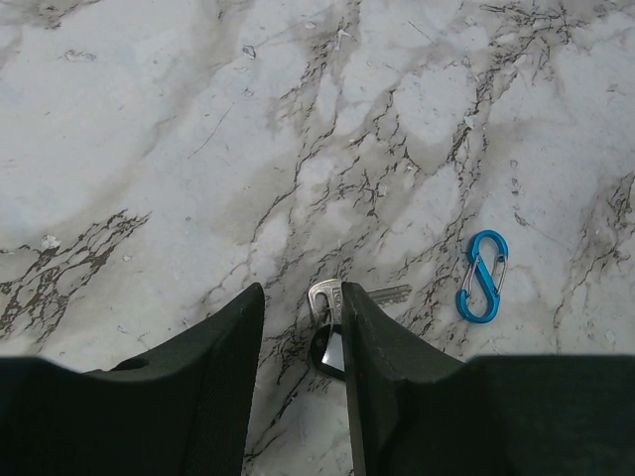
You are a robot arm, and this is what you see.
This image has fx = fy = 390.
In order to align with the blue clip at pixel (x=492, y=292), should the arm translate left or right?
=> My answer: right.
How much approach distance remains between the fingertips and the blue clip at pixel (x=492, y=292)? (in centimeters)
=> Roughly 2.7 cm ahead of the tips.
